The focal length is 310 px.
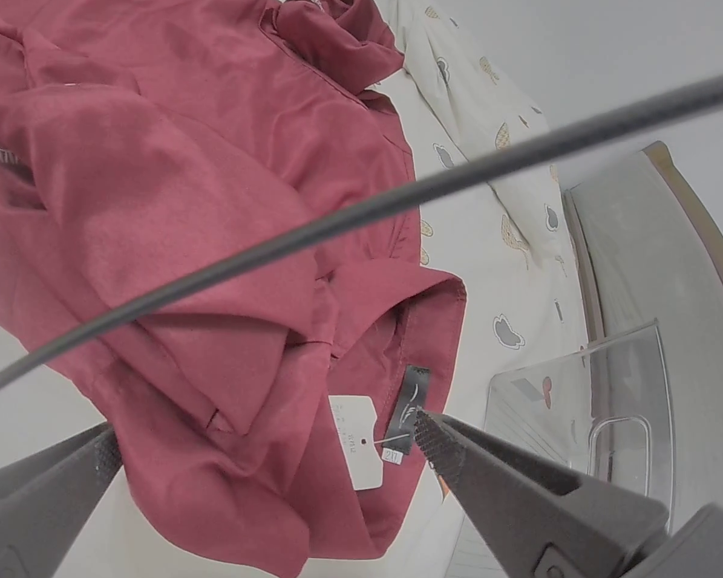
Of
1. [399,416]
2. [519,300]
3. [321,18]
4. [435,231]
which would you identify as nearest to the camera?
[399,416]

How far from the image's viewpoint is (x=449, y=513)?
210 millimetres

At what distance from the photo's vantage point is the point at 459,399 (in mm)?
245

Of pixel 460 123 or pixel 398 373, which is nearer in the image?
pixel 398 373

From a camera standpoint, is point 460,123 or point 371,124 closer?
point 371,124

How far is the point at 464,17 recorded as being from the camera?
0.712m

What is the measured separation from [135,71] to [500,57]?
3.341 feet

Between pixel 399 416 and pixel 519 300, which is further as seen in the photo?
pixel 519 300

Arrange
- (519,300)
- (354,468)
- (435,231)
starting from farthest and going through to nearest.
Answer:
(519,300), (435,231), (354,468)

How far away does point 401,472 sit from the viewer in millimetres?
156

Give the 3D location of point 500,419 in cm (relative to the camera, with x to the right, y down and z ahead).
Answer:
(12.4, 11.2, 26.4)

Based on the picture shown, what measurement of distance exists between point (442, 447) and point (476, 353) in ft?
0.684

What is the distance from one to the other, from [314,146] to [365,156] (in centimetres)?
4.8

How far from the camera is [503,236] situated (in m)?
0.433

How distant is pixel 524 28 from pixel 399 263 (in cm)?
99.3

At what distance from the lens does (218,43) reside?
0.580 feet

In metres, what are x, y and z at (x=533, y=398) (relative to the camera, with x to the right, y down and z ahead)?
(0.148, 0.091, 0.253)

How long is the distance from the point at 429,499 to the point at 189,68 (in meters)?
0.327

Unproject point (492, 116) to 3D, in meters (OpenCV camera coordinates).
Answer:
(0.201, -0.241, 0.417)

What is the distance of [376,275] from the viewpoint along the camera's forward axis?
0.185m

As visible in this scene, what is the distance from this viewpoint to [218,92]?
170mm

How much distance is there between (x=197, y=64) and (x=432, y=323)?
9.30 inches

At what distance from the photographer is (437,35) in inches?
15.98
